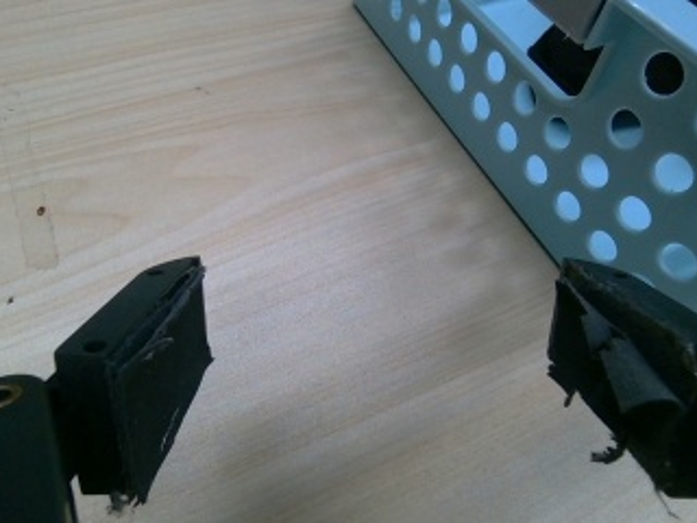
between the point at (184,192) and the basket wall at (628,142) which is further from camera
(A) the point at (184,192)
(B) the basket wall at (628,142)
(A)
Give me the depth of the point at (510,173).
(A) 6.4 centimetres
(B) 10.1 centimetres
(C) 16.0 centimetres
(C)
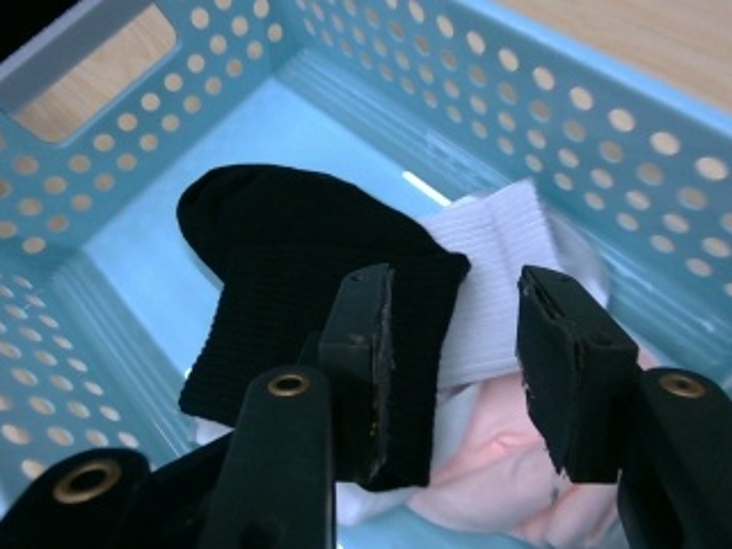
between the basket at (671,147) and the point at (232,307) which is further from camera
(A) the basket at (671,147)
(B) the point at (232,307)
(B)
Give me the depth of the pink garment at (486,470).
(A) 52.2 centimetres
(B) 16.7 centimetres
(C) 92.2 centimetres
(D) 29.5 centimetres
(B)
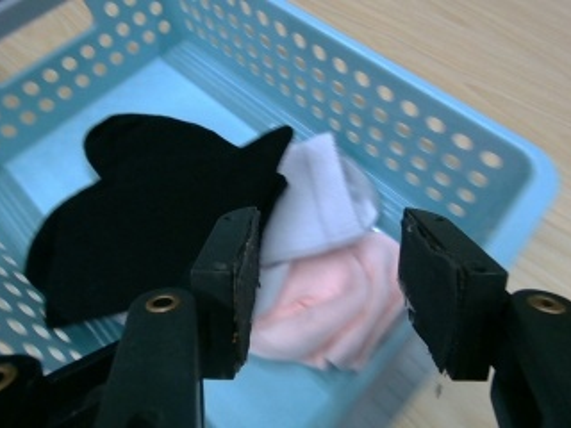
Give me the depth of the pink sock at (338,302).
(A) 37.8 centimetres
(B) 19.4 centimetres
(B)
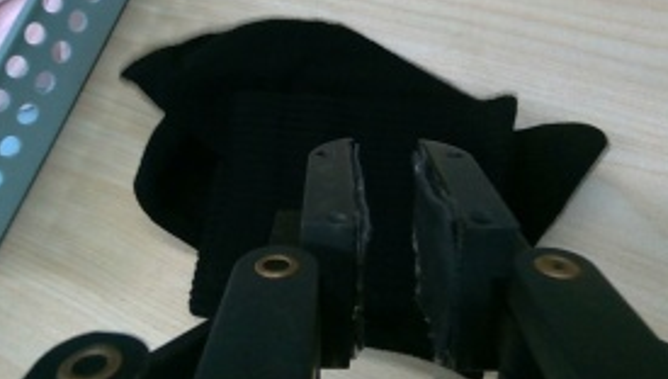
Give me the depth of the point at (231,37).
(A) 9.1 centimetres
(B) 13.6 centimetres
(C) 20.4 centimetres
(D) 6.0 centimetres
(C)
